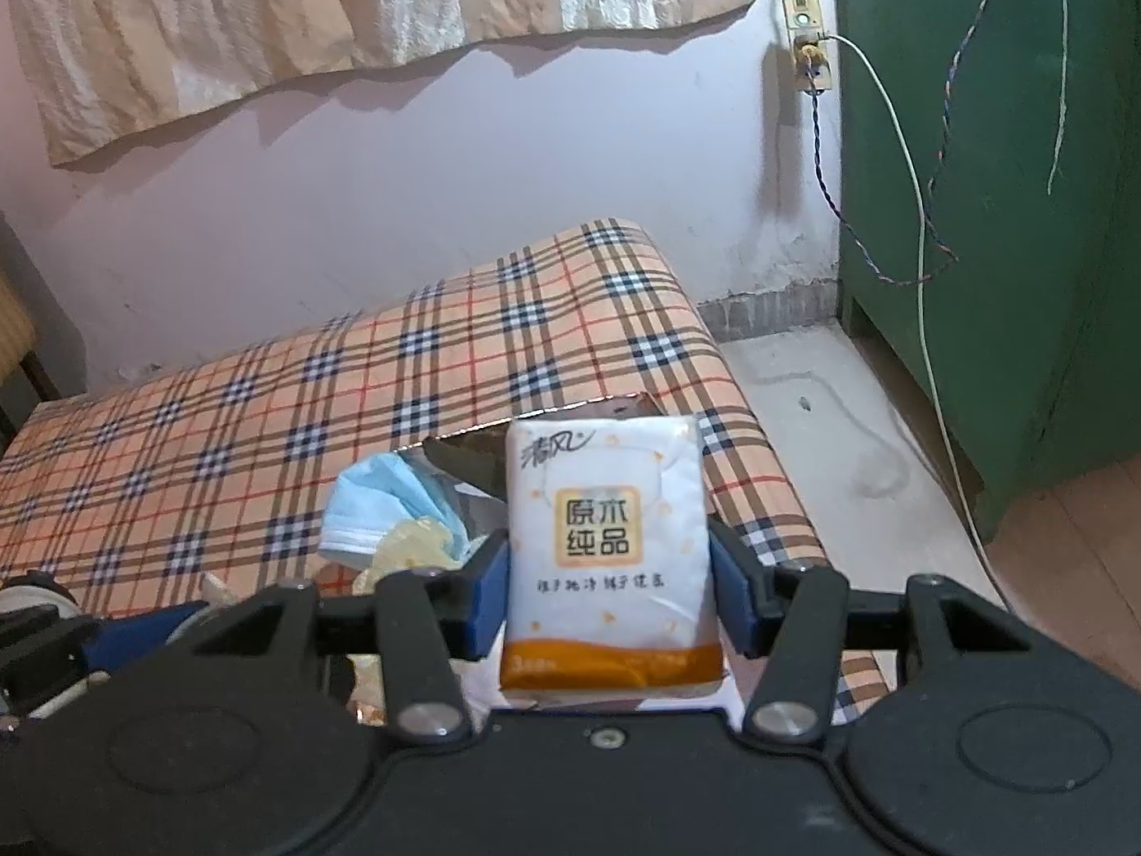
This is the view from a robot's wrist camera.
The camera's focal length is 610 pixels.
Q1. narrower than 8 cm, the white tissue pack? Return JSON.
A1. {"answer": true}

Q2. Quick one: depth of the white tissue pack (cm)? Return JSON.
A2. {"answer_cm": 12.6}

